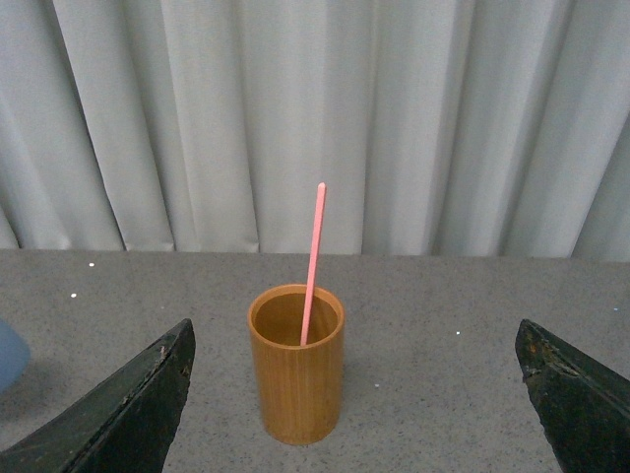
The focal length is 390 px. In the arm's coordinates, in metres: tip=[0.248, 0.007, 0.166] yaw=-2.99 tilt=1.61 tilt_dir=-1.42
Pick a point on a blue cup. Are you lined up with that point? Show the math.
Blue cup: pixel (14, 370)
Where the gripper would land if it went straight down: below the image
Error right in the image ≈ -0.310 m
Error up in the image ≈ 0.199 m
Image right, in the arm's axes = (cos(yaw), sin(yaw)) = (cos(-2.99), sin(-2.99)) = (-0.989, -0.151)
Image up, in the arm's axes = (-sin(yaw), cos(yaw)) = (0.151, -0.989)
Move = error right · image right + error up · image up = -0.310 · (-0.989, -0.151) + 0.199 · (0.151, -0.989) = (0.337, -0.150) m
Goal = tip + move = (0.248, 0.007) + (0.337, -0.150) = (0.585, -0.143) m
Length of the move = √(0.337² + (-0.150)²) = 0.369 m
Lined up (within 0.02 m)? 0.369 ≥ 0.02, so no
